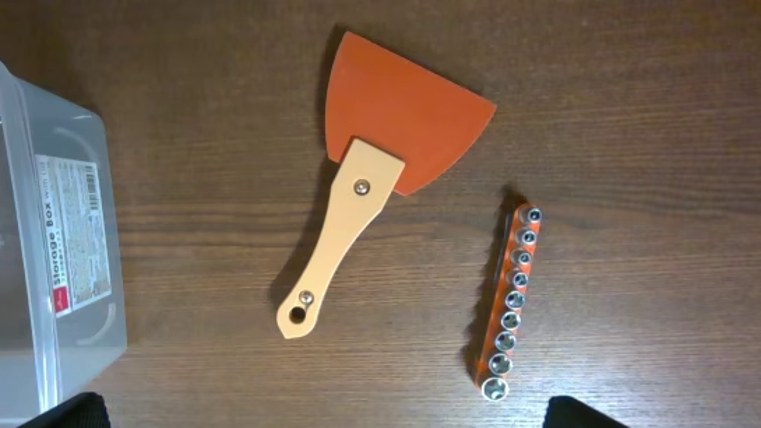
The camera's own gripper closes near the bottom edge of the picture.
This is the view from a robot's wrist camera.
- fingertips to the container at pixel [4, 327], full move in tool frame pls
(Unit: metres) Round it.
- left: 0.23 metres, then down: 0.11 metres, then forward: 0.19 metres
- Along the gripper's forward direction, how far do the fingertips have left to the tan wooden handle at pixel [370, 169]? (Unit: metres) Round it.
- 0.19 metres
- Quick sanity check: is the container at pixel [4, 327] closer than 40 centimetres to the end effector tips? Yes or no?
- yes
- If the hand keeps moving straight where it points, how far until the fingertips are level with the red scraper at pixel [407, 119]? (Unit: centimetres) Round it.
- 20 centimetres
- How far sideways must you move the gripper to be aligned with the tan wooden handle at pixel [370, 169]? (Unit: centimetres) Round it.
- right: 3 centimetres
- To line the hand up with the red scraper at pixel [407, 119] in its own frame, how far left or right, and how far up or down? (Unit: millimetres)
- right: 49 millimetres, then up: 30 millimetres
